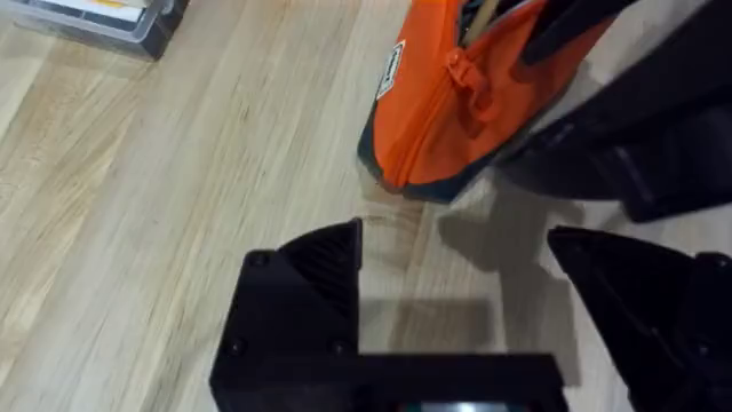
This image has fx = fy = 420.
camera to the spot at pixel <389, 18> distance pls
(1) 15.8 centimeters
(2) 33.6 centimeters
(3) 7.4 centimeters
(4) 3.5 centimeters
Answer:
2
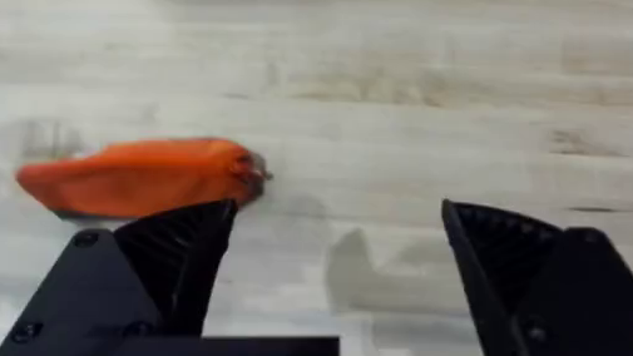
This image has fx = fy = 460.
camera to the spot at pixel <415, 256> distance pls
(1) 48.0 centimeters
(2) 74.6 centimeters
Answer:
1
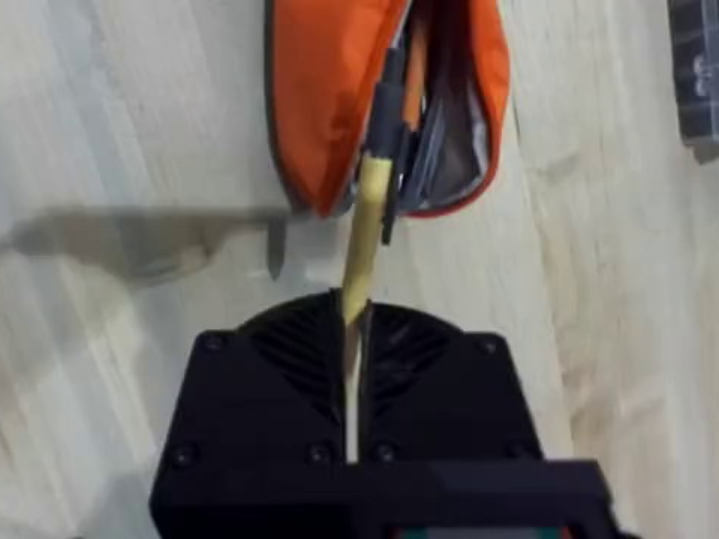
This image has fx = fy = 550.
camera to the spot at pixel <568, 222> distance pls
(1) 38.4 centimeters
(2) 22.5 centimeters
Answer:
1
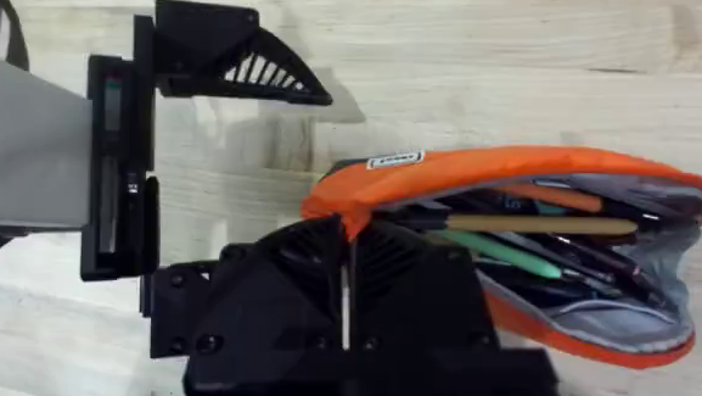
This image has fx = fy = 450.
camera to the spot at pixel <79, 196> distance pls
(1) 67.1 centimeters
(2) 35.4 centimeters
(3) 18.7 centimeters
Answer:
3
